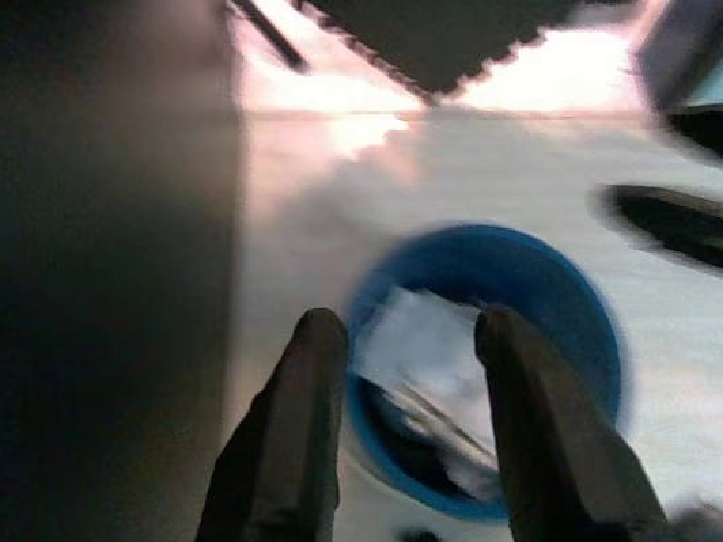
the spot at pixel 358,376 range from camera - 61.1cm.
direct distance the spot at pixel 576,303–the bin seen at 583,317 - 1.6cm.
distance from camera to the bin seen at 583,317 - 58.1cm.
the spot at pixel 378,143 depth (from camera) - 87.4cm.
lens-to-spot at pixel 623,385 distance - 52.5cm.
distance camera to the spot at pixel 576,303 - 58.1cm.
